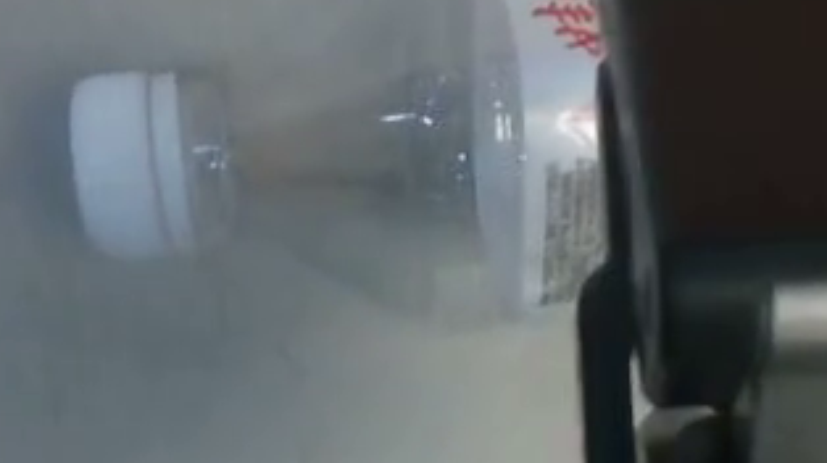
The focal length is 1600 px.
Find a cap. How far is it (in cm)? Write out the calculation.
Position in the image: (143, 124)
Opposite edges: (148, 74), (148, 256)
Apparent size = 256 - 74 = 182 px
Real size ≈ 3.1 cm
Distance from the camera = focal length · real size / apparent size = 1600 · 3.1 / 182 = 27.3 cm
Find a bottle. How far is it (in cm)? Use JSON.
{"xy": [483, 43], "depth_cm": 26.5}
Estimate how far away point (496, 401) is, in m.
0.376
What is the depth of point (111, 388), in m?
0.358
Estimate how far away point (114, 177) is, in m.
0.272
